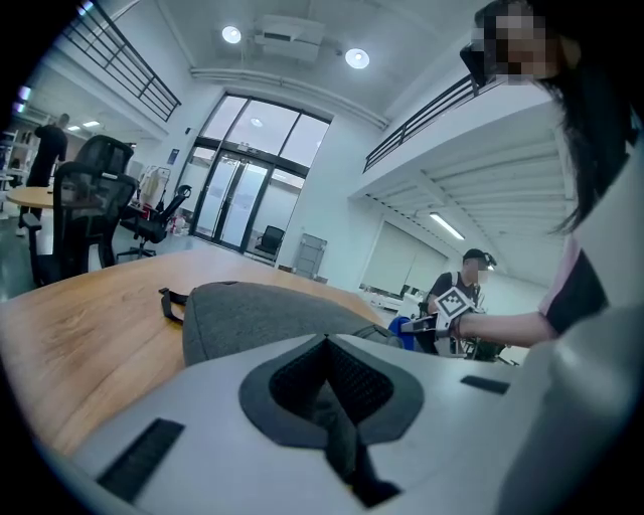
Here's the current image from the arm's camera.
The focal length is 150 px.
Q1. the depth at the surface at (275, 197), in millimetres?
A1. approximately 3810 mm

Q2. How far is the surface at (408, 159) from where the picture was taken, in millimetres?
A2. approximately 1655 mm

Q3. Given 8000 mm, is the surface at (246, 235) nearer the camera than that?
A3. yes

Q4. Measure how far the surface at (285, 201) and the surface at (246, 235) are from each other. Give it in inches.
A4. approximately 54.9 in

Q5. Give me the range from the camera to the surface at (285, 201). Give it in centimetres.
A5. approximately 386.8 cm

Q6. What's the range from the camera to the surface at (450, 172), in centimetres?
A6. approximately 171.7 cm

